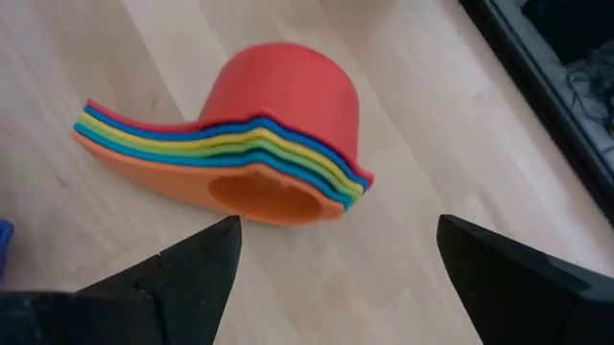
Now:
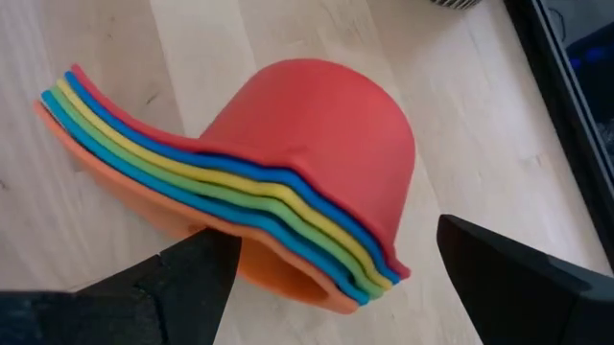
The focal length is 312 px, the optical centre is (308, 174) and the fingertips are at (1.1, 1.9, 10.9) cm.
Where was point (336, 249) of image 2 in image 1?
[313, 166]
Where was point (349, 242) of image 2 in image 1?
[321, 159]
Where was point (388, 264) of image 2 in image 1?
[354, 172]
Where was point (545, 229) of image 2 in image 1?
[508, 152]
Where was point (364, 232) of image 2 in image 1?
[328, 150]
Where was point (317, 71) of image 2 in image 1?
[272, 50]
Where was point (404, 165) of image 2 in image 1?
[351, 103]
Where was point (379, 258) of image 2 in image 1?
[346, 168]
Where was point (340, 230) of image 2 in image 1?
[311, 151]
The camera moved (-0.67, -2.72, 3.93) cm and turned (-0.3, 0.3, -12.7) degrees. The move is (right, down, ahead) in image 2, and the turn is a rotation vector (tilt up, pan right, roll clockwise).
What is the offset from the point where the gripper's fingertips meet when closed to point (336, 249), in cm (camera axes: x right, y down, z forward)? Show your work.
Same point in image 1: (313, 166)
Lens distortion: small
With the camera's turn undone = (313, 166) rotated by (0.3, -0.3, 12.7) degrees = (313, 165)
Parallax in y = 165 − 249 = -84 px
Pixels from centre = 165 − 174 = -9 px
Depth = (focal length × move down − pixels from centre × move ahead) ÷ parallax = (312 × (-2.72) − (-9) × 3.93) ÷ (-84) = (-848.64 − (-35.37)) ÷ (-84) = -813.27 ÷ (-84) = 9.7 cm
Right of the camera = (x − centre x) × depth ÷ focal length = (336 − 308) × 9.7 ÷ 312 = 0.9 cm
Down from the camera = (y − centre y) × depth ÷ focal length = (249 − 174) × 9.7 ÷ 312 = 2.3 cm
From the fingertips = (right, down, depth) − fingertips = (0.9, 2.3, 9.7) − (1.1, 1.9, 10.9) = (-0.2, 0.4, -1.2) cm
Would the fingertips close on that exact spot? yes
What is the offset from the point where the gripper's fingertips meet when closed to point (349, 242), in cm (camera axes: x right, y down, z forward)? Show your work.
Same point in image 1: (321, 159)
Lens distortion: small
With the camera's turn undone = (321, 159) rotated by (0.3, -0.3, 12.7) degrees = (323, 160)
Parallax in y = 160 − 242 = -82 px
Pixels from centre = 160 − 174 = -14 px
Depth = (focal length × move down − pixels from centre × move ahead) ÷ parallax = (312 × (-2.72) − (-14) × 3.93) ÷ (-82) = (-848.64 − (-55.02)) ÷ (-82) = -793.62 ÷ (-82) = 9.7 cm
Right of the camera = (x − centre x) × depth ÷ focal length = (349 − 308) × 9.7 ÷ 312 = 1.3 cm
Down from the camera = (y − centre y) × depth ÷ focal length = (242 − 174) × 9.7 ÷ 312 = 2.1 cm
From the fingertips = (right, down, depth) − fingertips = (1.3, 2.1, 9.7) − (1.1, 1.9, 10.9) = (0.2, 0.2, -1.2) cm
Would the fingertips close on that exact spot? yes
